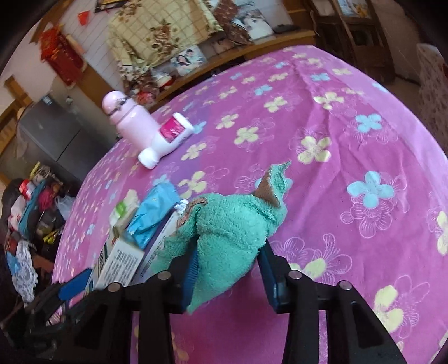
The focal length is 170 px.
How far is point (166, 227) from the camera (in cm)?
17.2
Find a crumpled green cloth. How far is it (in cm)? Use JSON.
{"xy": [232, 224], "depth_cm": 9.9}
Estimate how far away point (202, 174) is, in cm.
22.0
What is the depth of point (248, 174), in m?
0.180
